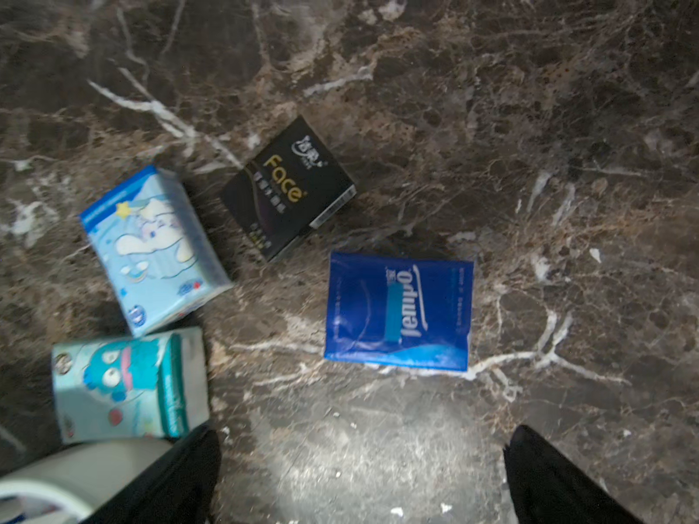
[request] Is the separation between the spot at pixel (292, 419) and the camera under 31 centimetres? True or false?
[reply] true
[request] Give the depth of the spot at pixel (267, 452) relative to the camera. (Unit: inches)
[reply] 7.2 inches
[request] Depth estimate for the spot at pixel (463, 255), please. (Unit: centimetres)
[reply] 17.2 centimetres
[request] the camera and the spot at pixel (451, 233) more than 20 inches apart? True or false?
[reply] false
